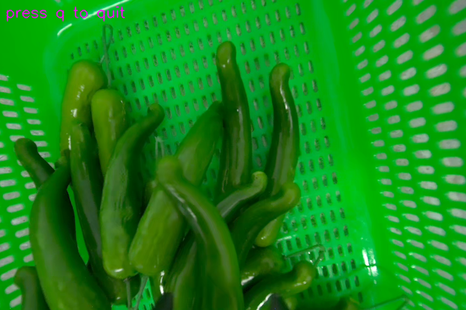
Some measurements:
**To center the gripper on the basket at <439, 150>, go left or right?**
Right

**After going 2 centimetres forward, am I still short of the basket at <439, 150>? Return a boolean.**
True

